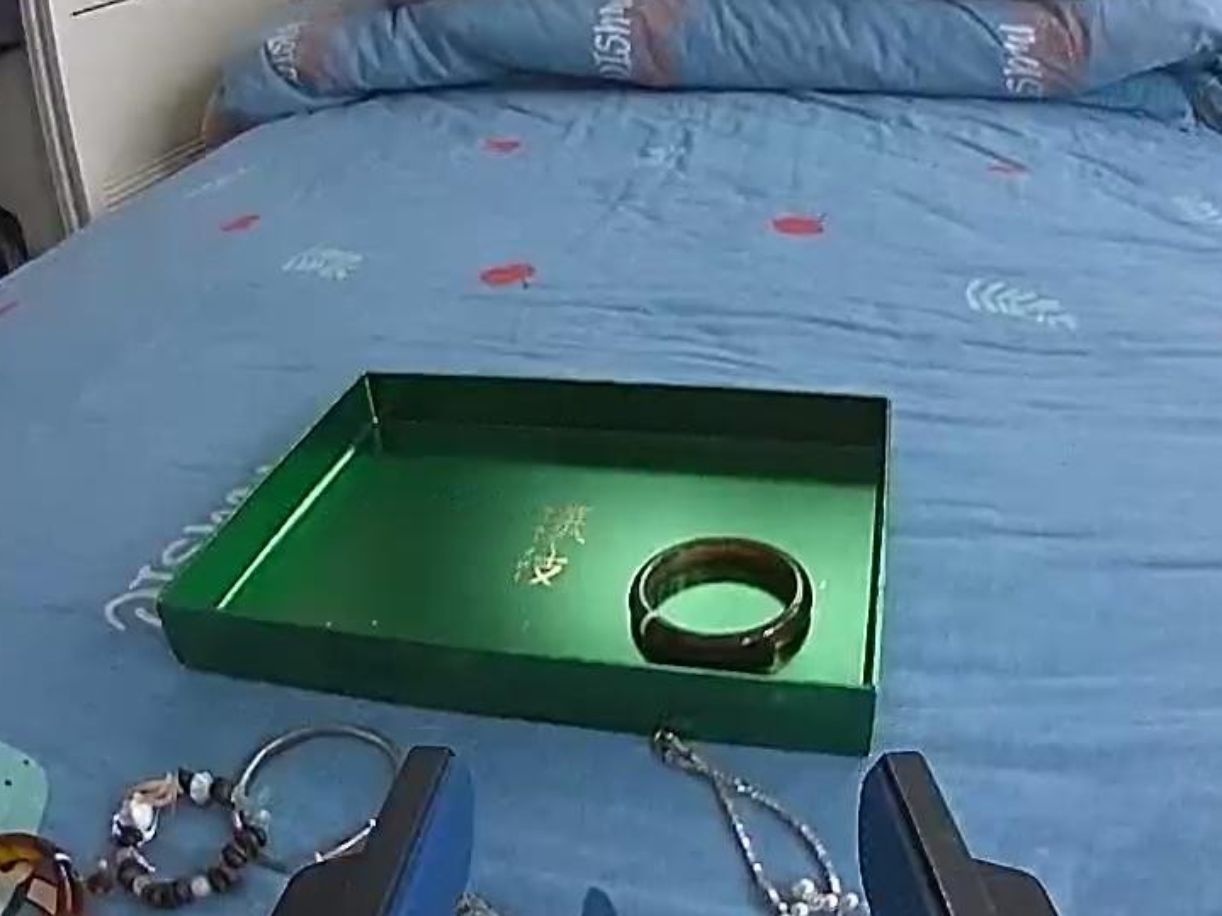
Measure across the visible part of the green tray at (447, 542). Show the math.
Real size ~ 30.9 cm
Opposite edges: (214, 536), (880, 576)
Apparent size = sqrt((880 - 214)**2 + (576 - 536)**2) = 667 px
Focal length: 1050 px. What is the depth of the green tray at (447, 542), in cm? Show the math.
Depth = focal length * real size / apparent size = 1050 * 30.9 / 667 = 48.6 cm
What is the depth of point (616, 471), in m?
0.538
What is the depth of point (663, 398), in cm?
55.4
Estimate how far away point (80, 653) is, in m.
0.438
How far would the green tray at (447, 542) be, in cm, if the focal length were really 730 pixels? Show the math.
Depth = focal length * real size / apparent size = 730 * 30.9 / 667 = 33.8 cm
